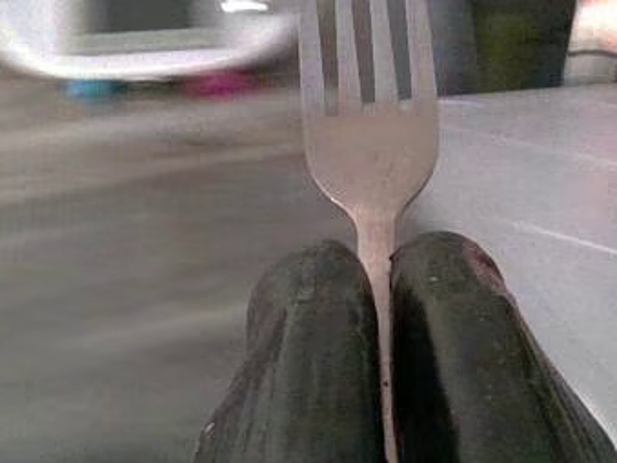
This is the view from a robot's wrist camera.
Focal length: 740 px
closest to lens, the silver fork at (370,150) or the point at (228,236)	The silver fork at (370,150).
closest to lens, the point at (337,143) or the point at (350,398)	The point at (350,398).
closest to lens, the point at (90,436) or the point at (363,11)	The point at (363,11).
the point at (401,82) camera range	12.1 centimeters.
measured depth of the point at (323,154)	11.7 centimeters.
